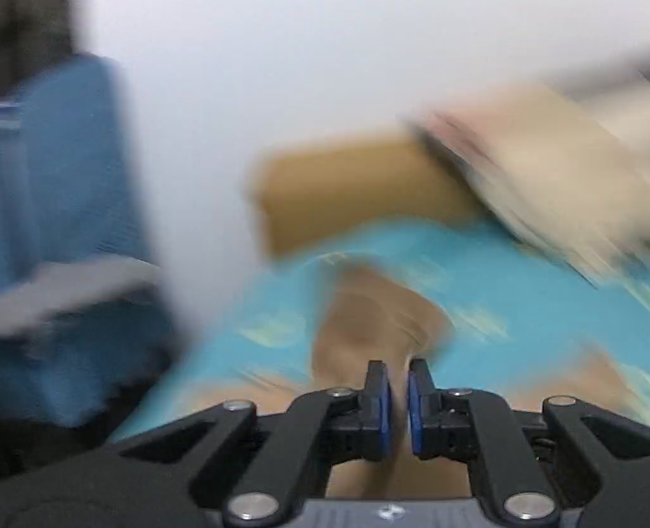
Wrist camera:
> How far is the surface at (174,325) from me, looking through this camera?
1.109 meters
> What's the as-the-crow-flies distance from the surface at (457,217) to the surface at (35,103)?
1.093 meters
> Depth to the surface at (457,217), please.
0.803 meters
> Which object lies further away from the lens, the surface at (254,92) or the surface at (491,363)?
the surface at (254,92)
> Depth-wise, which is further back, the surface at (26,73) or the surface at (35,103)?
the surface at (26,73)
> I'd like the distance from the camera to the surface at (583,103).
0.694 meters
